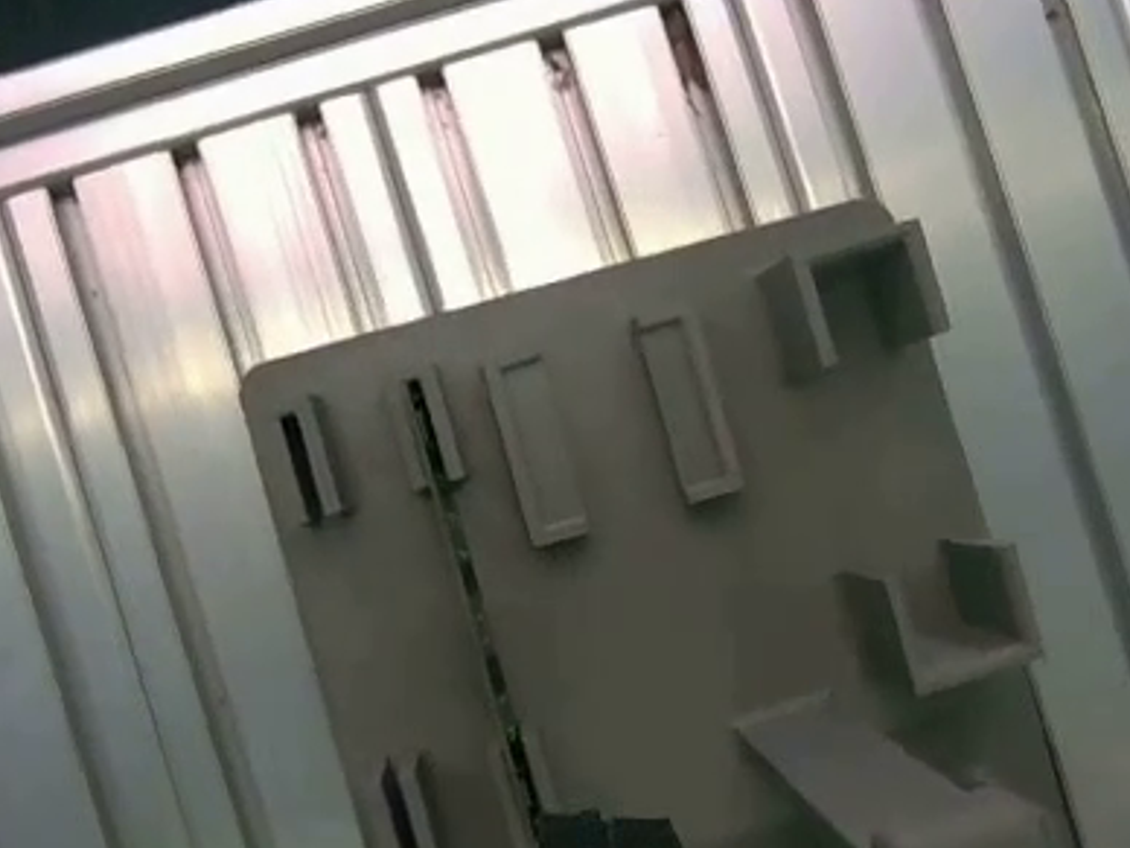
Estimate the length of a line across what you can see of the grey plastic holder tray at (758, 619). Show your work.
Physical size ≈ 19.9 cm
Opposite edges: (340, 745), (1014, 559)
Apparent size = sqrt((1014 - 340)^2 + (745 - 559)^2) = 699 px
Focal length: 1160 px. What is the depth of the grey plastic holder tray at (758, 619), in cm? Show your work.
Depth = focal length * physical size / apparent size = 1160 * 19.9 / 699 = 33.0 cm
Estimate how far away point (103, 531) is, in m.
0.35
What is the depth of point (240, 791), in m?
0.35
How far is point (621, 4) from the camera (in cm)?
36.1
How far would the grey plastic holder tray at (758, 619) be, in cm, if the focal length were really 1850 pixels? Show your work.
Depth = focal length * physical size / apparent size = 1850 * 19.9 / 699 = 52.7 cm
